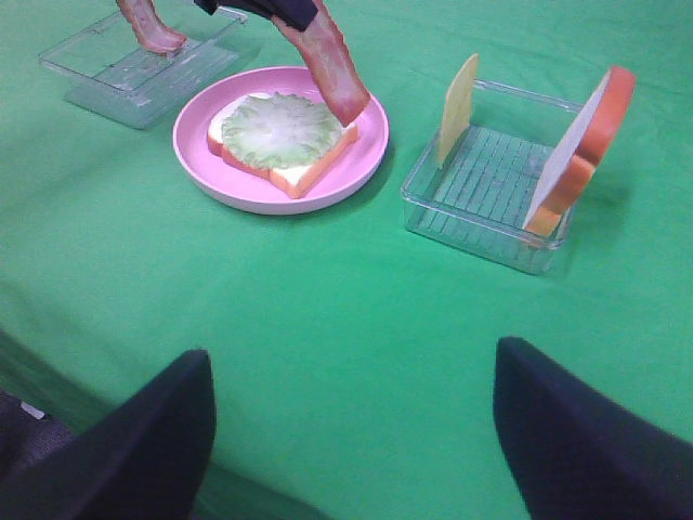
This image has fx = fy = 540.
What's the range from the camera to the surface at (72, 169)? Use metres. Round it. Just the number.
0.52
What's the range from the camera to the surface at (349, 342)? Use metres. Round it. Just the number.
0.40
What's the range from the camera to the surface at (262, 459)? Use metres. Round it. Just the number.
0.35
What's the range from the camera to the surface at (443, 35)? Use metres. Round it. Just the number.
0.69
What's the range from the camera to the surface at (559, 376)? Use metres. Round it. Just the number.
0.10
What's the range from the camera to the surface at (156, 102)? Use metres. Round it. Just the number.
0.59
